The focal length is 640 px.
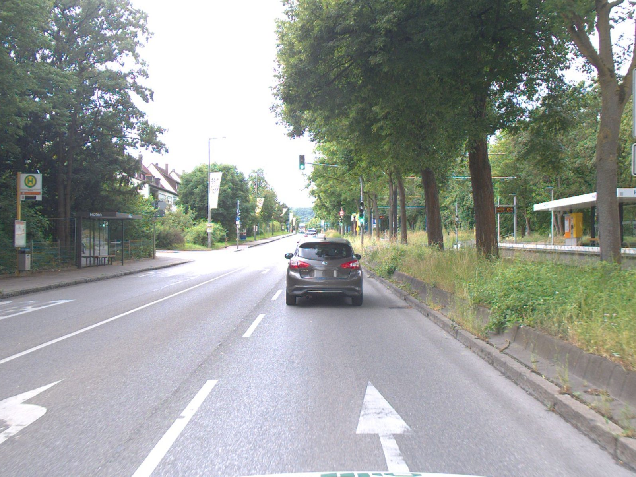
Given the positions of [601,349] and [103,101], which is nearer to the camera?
[601,349]

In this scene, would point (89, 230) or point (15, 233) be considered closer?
point (15, 233)

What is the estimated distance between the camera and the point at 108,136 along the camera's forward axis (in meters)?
30.7

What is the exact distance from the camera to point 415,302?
14678 millimetres

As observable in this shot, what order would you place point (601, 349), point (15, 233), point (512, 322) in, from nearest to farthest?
point (601, 349)
point (512, 322)
point (15, 233)

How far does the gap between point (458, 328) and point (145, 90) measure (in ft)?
75.1

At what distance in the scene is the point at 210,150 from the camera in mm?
66567

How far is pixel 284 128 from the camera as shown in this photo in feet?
60.3

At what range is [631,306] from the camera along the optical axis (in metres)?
6.36

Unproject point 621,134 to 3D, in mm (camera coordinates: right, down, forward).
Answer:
(18537, -6086, 38637)

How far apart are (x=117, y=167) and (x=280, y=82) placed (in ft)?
63.7

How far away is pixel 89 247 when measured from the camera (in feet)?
107

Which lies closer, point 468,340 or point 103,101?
point 468,340

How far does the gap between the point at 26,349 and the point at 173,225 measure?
63797mm

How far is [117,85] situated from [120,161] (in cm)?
575

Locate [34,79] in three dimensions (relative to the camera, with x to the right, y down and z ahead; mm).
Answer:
(-9029, -4836, 20739)

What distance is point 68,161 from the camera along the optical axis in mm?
29287

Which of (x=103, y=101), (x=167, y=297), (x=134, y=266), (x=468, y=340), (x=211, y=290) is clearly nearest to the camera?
(x=468, y=340)

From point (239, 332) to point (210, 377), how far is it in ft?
11.0

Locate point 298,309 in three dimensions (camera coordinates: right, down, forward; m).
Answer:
(-0.43, 1.48, 13.99)

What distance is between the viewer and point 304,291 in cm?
1387

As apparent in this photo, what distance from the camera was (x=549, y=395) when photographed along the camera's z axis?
6065 mm

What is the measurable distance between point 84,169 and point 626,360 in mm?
28154
